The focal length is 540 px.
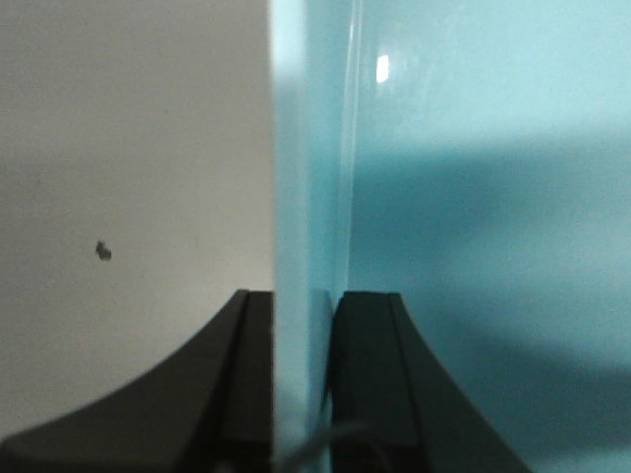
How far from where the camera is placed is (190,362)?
0.082 meters

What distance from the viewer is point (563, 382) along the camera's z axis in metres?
0.175

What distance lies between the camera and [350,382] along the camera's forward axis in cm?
8.1

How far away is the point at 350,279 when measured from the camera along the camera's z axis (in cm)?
18.3

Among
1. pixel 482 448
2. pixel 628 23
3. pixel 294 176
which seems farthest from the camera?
pixel 628 23

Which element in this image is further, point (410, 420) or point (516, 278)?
point (516, 278)

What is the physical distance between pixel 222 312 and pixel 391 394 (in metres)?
0.037

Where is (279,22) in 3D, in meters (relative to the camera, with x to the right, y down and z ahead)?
(-0.005, -0.032, 0.079)

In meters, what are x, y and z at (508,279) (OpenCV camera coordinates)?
(0.061, 0.014, 0.174)

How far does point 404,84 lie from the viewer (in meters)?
0.169

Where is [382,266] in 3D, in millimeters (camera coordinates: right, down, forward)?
(22, 10, 180)

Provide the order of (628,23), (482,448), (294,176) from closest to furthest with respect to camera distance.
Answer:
(482,448), (294,176), (628,23)

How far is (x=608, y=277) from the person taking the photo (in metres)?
0.168

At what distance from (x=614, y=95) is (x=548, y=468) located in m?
0.120

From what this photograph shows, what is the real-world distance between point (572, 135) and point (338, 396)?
0.123 meters

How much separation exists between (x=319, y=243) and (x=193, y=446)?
0.056 m

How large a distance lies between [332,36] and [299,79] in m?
0.074

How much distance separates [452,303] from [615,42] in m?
0.092

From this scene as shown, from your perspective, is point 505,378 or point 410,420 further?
point 505,378

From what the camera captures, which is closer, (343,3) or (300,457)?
(300,457)

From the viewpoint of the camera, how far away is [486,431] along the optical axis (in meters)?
0.072

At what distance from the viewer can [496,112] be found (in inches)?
6.53

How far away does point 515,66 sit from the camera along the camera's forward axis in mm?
163
